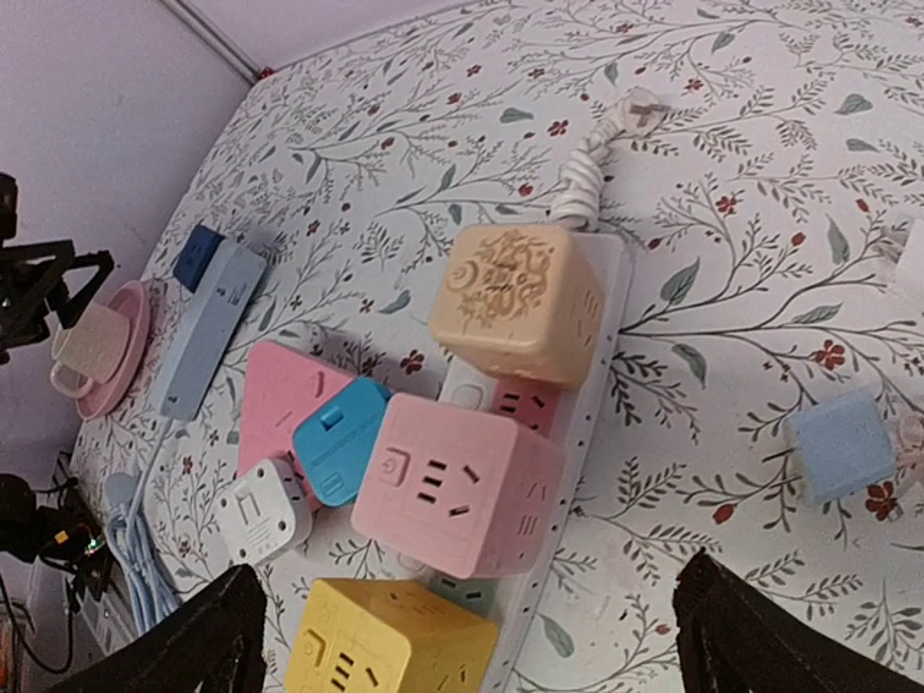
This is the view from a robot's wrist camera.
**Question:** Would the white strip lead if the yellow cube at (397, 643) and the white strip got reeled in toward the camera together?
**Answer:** no

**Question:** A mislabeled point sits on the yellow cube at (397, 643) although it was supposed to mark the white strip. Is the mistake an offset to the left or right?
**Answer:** left

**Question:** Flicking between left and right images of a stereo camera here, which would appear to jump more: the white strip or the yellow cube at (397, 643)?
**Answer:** the yellow cube

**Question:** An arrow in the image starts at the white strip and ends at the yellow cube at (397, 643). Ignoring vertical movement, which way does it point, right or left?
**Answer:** left

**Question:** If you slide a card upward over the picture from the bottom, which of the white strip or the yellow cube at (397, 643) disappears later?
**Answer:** the white strip

